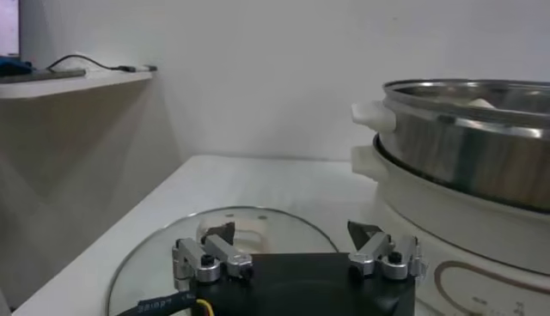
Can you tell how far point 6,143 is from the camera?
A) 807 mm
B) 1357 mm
A
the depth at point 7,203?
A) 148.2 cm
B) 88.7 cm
B
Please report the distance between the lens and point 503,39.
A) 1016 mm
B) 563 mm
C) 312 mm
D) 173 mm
B
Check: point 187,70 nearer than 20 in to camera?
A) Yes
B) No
B
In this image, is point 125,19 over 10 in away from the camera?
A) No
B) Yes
B
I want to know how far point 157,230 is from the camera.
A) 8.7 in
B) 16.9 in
B
